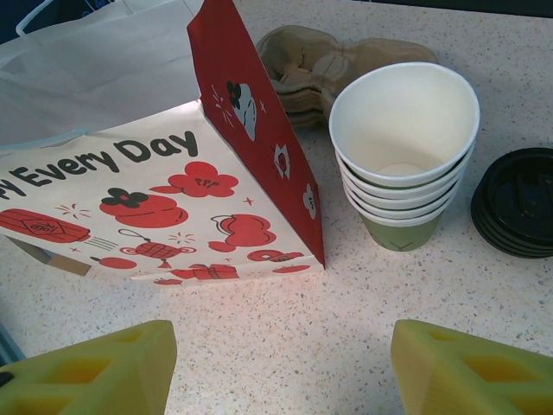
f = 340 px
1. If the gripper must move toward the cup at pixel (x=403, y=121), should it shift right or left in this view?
right
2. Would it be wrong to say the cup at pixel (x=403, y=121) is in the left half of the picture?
yes
